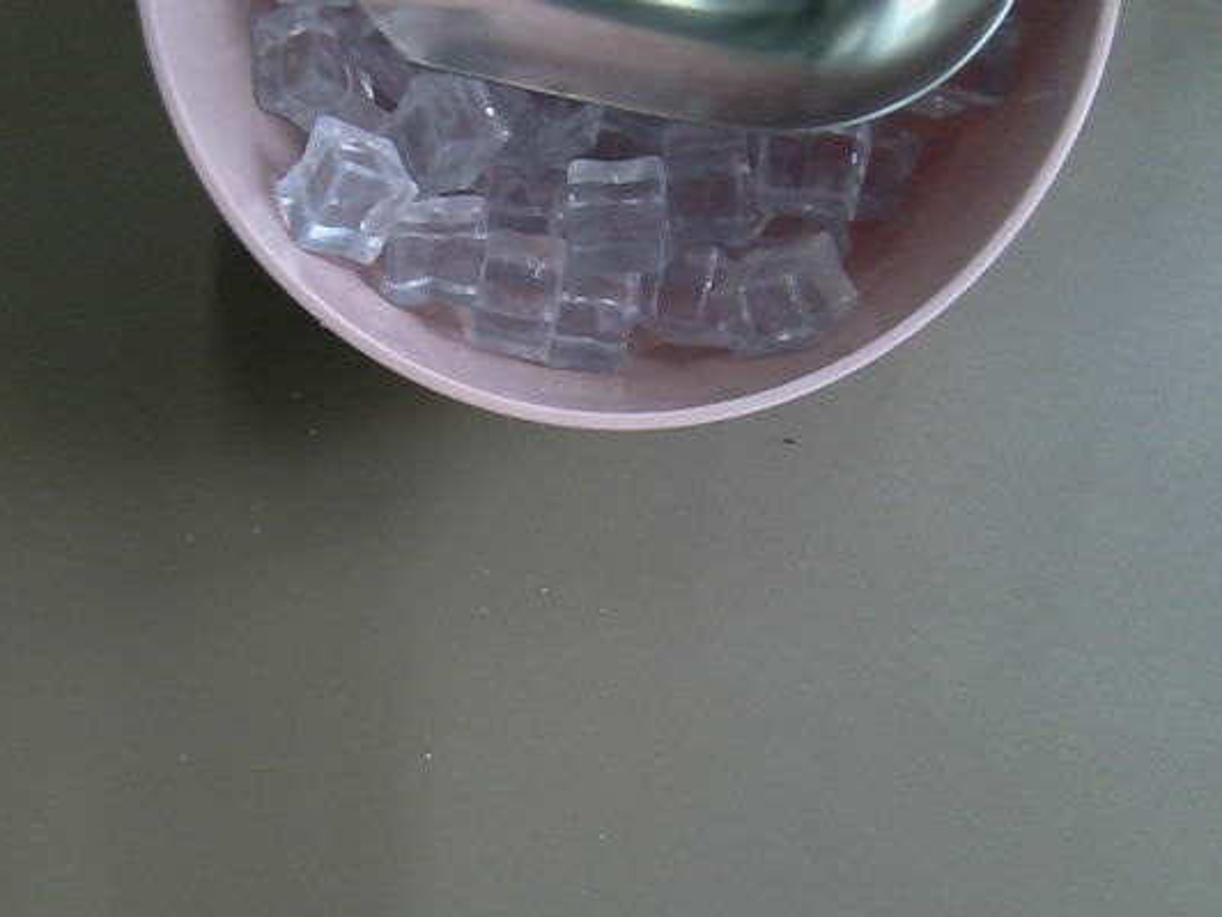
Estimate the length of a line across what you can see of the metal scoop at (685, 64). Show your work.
Physical size ≈ 11.5 cm
Edges: (430, 64), (961, 64)
Size in the image = 961 - 430 = 531 px
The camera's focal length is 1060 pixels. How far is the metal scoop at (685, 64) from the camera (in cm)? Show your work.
Distance from the camera = focal length · physical size / size in the image = 1060 · 11.5 / 531 = 23.0 cm
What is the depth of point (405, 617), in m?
0.327
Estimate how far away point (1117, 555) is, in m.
0.322
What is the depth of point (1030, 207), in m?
0.217
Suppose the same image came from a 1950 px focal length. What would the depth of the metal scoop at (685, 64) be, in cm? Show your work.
Distance from the camera = focal length · physical size / size in the image = 1950 · 11.5 / 531 = 42.2 cm
